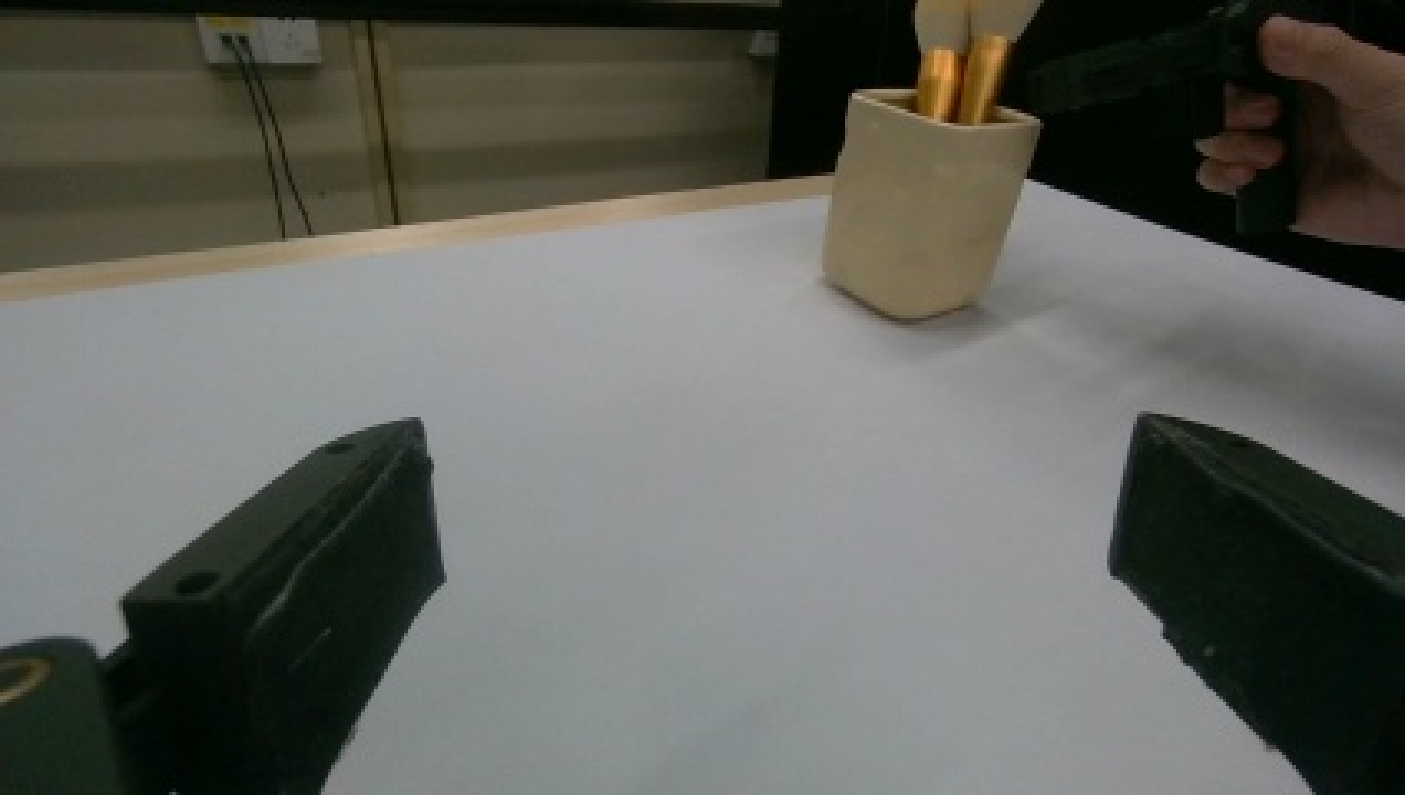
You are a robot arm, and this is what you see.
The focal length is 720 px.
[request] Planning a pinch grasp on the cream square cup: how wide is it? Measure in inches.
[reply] 3.8 inches
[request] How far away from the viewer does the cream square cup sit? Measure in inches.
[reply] 14.0 inches
